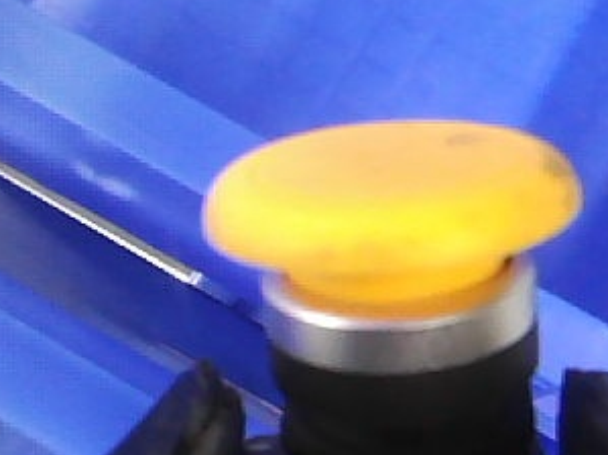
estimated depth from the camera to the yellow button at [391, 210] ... 8.5 cm.
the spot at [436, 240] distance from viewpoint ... 8.4 cm.
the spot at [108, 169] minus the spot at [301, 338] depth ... 10.9 cm.
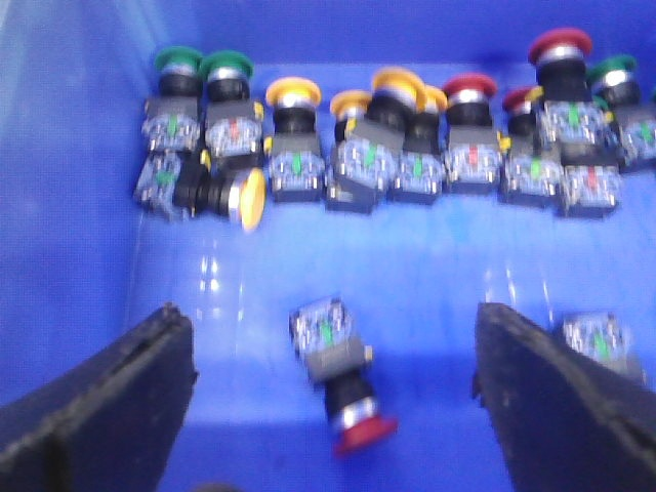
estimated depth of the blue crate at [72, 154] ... 25.1 cm.
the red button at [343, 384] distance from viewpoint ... 27.5 cm.
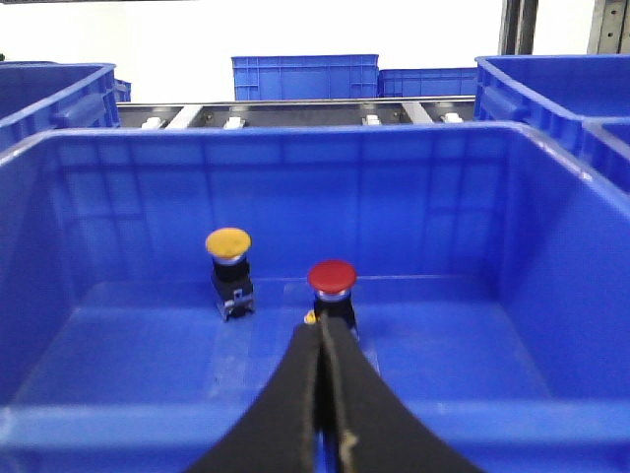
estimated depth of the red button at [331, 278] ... 37.4 cm.
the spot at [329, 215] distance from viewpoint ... 45.9 cm.
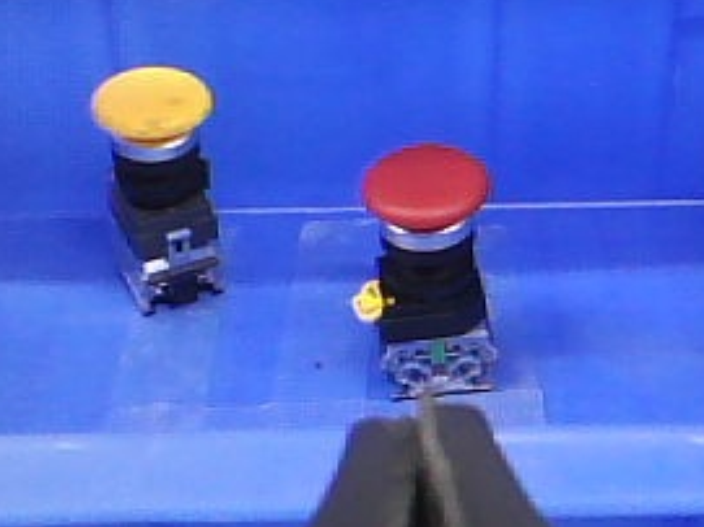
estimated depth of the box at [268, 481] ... 15.4 cm.
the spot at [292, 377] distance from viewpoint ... 42.7 cm.
